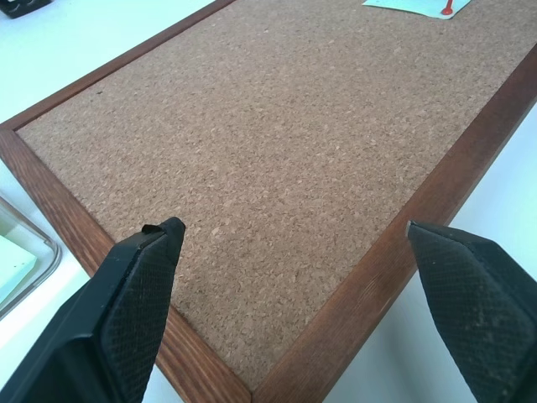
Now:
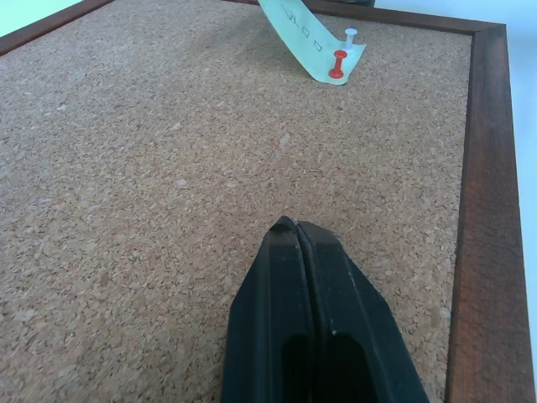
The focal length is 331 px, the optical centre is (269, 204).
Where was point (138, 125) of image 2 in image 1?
[310, 40]
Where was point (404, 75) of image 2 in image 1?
[502, 12]
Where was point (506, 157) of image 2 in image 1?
out of view
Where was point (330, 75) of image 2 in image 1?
[441, 12]
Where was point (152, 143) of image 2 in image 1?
[317, 49]
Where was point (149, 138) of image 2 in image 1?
[316, 47]
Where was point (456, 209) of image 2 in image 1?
[497, 87]
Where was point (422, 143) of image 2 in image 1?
[493, 54]
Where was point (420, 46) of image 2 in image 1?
out of view
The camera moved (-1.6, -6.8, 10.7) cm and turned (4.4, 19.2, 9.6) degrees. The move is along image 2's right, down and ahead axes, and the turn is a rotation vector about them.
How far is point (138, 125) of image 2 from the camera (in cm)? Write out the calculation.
In image 1: (310, 40)
Lens distortion: small
Without the rotation = (310, 40) rotated by (-4.4, -19.2, -9.6) degrees = (173, 71)
Disparity in y = 71 − 125 = -54 px
Pixels from centre = 71 − 204 = -133 px
Depth = (focal length × move down − pixels from centre × move ahead) ÷ disparity = (331 × (-6.8) − (-133) × 10.7) ÷ (-54) = (-2250.8 − (-1423.1)) ÷ (-54) = -827.7 ÷ (-54) = 15.3 cm
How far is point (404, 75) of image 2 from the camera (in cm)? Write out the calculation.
In image 1: (502, 12)
Lens distortion: small
Without the rotation = (502, 12) rotated by (-4.4, -19.2, -9.6) degrees = (333, 46)
Disparity in x = 333 − 404 = -71 px
Pixels from centre = 333 − 269 = 64 px
Depth = (focal length × move right − pixels from centre × move ahead) ÷ disparity = (331 × (-1.6) − 64 × 10.7) ÷ (-71) = (-529.6 − 684.8) ÷ (-71) = -1214.4 ÷ (-71) = 17.1 cm
